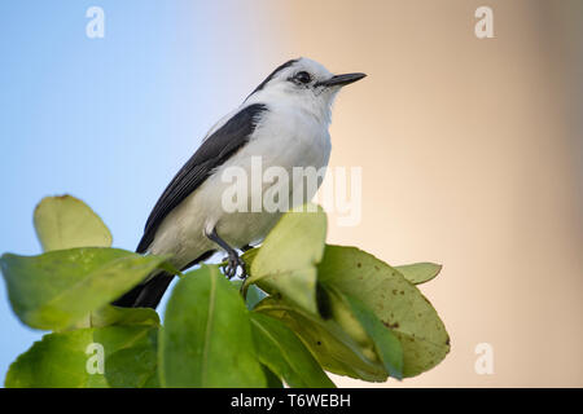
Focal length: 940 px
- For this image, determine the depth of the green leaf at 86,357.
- 14.7 inches.
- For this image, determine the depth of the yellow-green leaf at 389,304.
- 14.8 inches.
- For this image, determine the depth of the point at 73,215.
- 16.0 inches.
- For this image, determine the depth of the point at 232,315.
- 14.1 inches.
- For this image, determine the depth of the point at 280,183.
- 22.1 inches.
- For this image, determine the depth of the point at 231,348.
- 13.9 inches.
